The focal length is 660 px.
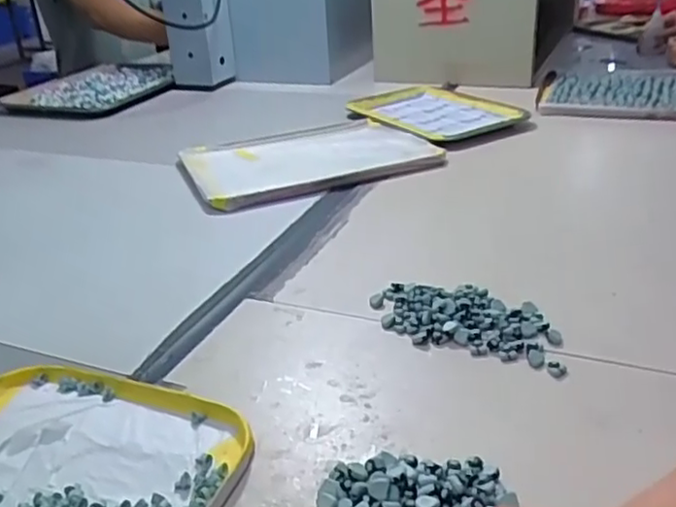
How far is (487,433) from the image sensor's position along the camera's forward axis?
41.1cm

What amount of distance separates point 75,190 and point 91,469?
64.7 cm

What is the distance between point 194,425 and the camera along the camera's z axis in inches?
16.68

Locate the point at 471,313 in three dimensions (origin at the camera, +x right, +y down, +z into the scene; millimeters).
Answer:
(104, 47, 514)

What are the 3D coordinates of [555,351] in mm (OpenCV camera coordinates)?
(157, 71, 478)

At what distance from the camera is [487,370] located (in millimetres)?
470

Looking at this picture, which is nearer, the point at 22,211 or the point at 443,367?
the point at 443,367

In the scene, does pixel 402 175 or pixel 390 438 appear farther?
pixel 402 175

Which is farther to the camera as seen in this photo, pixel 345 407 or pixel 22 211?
pixel 22 211

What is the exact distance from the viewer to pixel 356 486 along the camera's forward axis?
1.198 feet

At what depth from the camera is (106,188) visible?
36.89 inches

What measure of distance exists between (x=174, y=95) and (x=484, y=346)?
91.7cm

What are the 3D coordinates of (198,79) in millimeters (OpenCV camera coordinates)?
(-276, -345, 1305)

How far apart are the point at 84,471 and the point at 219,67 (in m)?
1.029

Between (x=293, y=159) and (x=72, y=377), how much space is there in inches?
19.83

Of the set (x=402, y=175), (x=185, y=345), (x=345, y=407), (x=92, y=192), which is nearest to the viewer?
(x=345, y=407)

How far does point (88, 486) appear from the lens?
0.379 m

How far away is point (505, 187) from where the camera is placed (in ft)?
3.193

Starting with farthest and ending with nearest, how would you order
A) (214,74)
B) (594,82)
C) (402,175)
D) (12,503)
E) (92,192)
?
1. (214,74)
2. (594,82)
3. (92,192)
4. (402,175)
5. (12,503)

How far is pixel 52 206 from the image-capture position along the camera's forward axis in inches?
38.05

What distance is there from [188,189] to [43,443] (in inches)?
18.14

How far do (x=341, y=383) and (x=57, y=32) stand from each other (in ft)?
5.255

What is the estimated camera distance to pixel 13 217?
977 millimetres
